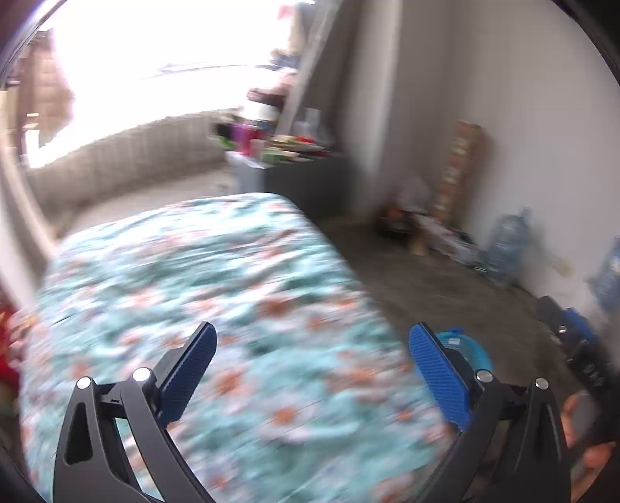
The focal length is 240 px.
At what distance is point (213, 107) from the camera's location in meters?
1.743

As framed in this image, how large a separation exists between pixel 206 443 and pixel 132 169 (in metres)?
2.349

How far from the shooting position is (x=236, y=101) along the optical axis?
1.382 meters

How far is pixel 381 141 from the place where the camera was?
3.809ft

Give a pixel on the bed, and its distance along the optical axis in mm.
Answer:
(202, 293), 312 mm

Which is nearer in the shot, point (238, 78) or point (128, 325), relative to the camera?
point (128, 325)

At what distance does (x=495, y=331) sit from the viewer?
0.854 m

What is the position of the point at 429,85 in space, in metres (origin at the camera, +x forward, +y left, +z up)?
(1.056, -0.747, 1.105)

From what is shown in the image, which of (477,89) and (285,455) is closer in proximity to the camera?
(285,455)

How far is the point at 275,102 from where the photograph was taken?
1.355m

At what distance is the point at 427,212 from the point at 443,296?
0.651 metres

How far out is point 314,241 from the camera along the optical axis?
42.1cm

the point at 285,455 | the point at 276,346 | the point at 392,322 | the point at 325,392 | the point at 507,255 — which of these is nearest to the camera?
the point at 285,455

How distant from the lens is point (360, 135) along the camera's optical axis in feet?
4.120

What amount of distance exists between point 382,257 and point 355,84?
103.7cm

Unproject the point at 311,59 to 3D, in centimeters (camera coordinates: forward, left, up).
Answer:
(96.8, -0.6, 111.7)

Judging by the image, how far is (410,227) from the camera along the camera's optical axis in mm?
1285

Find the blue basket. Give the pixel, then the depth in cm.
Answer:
[470,348], 58.0 cm

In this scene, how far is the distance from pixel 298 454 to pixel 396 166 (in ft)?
4.933
